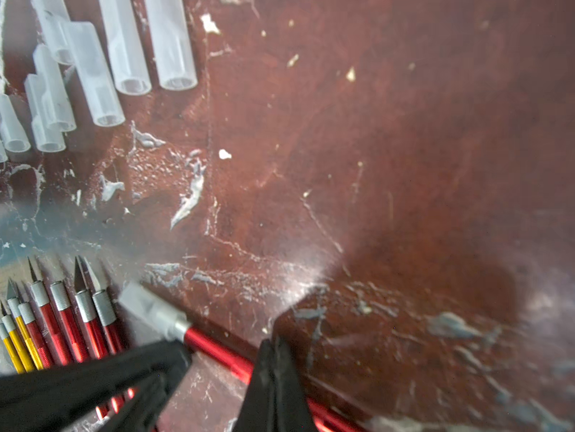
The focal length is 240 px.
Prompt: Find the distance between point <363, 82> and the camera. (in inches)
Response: ~2.5 inches

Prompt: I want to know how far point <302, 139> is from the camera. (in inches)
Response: ~3.0 inches

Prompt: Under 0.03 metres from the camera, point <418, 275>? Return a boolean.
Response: False

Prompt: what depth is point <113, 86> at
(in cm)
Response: ~10.5 centimetres

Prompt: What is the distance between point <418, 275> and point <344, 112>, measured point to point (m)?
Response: ~0.047 metres

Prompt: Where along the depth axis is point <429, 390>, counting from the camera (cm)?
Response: ~7.6 centimetres

